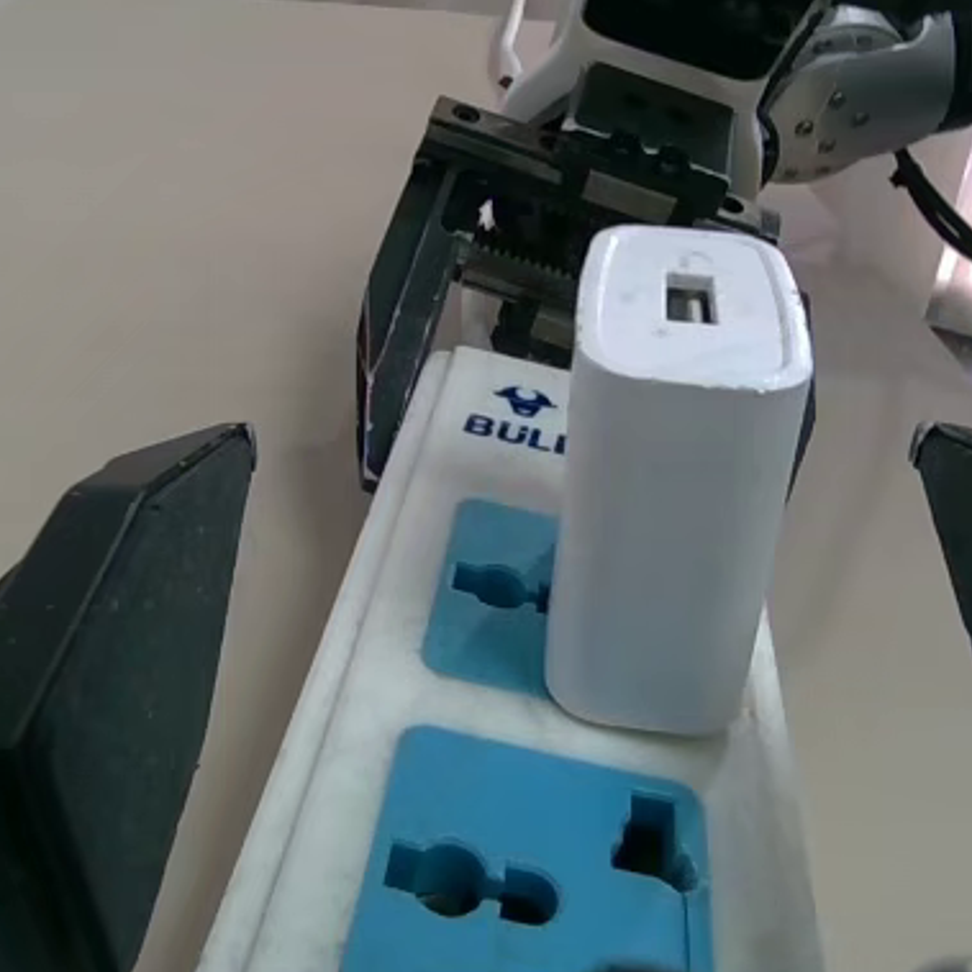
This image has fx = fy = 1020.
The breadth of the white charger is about 2.2 cm.
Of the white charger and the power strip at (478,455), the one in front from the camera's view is the white charger.
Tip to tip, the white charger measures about 5.9 cm.
